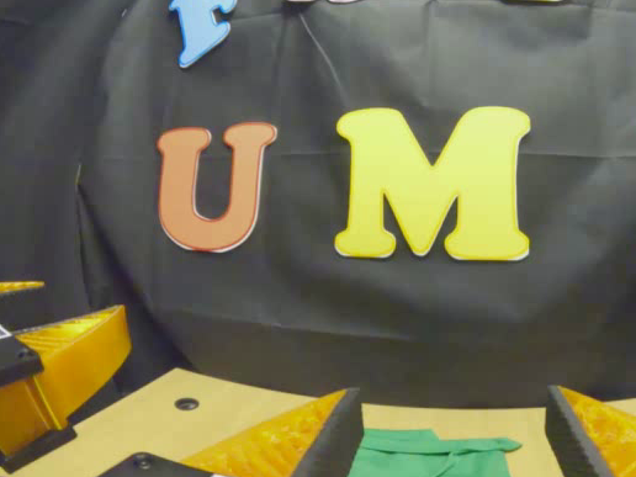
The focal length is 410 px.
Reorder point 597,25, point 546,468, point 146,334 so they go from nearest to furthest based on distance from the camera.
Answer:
point 546,468
point 597,25
point 146,334

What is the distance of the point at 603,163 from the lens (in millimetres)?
563

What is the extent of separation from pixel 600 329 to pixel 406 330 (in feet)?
1.245

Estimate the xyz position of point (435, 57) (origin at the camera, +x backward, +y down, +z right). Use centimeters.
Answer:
(-69.1, -41.5, 21.2)

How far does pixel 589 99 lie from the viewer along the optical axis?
0.576m

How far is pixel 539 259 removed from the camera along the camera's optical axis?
61.8 cm

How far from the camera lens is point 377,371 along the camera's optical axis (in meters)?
0.747

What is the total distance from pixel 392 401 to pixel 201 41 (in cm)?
106.5

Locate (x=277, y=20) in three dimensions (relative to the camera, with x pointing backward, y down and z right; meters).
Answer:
(-0.807, -0.568, -0.139)

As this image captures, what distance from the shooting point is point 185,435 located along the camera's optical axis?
62.1 cm

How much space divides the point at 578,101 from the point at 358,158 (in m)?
0.449

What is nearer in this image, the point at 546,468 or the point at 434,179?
the point at 546,468

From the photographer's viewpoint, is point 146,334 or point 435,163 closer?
point 435,163

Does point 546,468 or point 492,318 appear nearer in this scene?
point 546,468

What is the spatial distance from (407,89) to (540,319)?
0.564 meters

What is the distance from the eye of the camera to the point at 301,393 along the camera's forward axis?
815 mm

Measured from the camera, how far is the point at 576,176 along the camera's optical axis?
0.587 metres

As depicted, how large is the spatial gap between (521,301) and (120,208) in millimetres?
952

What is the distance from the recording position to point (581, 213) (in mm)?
584

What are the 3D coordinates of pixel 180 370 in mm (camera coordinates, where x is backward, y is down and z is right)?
(-910, 364, -371)

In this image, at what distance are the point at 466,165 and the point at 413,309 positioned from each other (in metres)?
0.317

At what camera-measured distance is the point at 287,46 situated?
792 mm

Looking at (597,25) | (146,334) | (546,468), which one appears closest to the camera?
(546,468)
